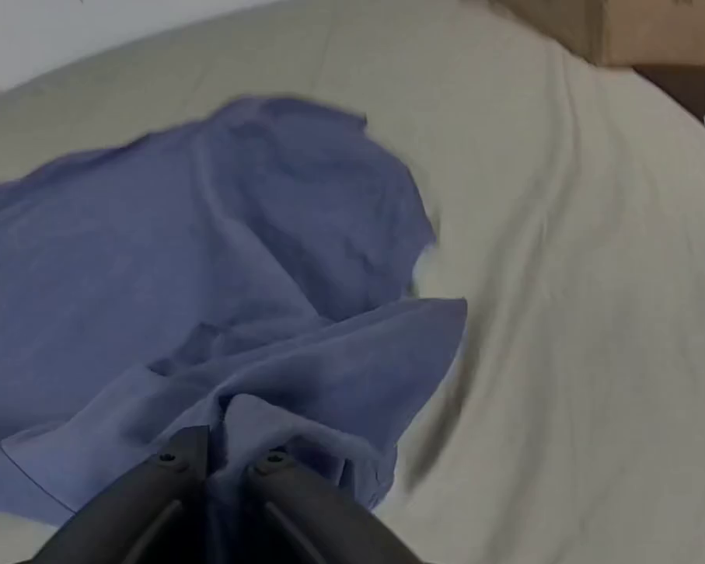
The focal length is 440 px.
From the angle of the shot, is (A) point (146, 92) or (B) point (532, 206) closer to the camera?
(B) point (532, 206)

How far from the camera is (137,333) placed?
274 millimetres

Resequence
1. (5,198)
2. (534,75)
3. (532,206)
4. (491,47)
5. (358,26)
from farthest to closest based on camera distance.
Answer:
1. (358,26)
2. (491,47)
3. (534,75)
4. (5,198)
5. (532,206)

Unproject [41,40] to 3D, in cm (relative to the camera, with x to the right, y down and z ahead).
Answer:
(-77.6, -64.7, 83.3)

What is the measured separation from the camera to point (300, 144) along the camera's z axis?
0.392 m

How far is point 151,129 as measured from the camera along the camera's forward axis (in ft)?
1.629

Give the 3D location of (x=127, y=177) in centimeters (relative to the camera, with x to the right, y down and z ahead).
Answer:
(-22.3, -10.6, 39.4)

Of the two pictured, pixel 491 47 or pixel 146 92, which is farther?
pixel 146 92

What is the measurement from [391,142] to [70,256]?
1.034 feet

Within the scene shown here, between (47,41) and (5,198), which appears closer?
(5,198)

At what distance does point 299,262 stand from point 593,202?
24.3 centimetres

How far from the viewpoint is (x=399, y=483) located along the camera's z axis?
21.6cm

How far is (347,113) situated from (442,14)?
1.323 ft

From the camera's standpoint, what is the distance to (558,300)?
0.279m

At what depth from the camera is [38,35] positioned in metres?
0.820

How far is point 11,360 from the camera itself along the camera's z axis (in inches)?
10.18

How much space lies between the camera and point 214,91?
55.0cm

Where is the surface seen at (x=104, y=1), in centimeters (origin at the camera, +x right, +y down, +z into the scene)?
(-56.2, -69.5, 81.0)

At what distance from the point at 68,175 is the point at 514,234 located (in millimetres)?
457

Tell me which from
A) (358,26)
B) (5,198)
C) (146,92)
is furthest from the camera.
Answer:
(358,26)

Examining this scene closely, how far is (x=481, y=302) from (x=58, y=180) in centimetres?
44.9

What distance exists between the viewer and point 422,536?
197 millimetres

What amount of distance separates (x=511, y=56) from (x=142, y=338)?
559 millimetres
